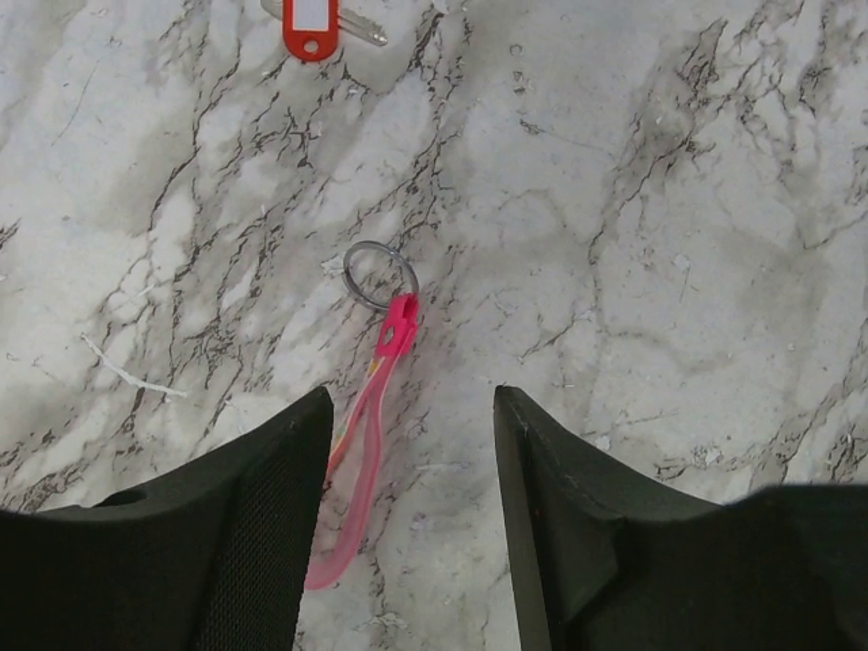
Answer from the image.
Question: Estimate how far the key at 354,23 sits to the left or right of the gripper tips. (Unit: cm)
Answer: I'd say 2.6 centimetres left.

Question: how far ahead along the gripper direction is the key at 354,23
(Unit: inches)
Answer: 6.2 inches in the pointing direction.

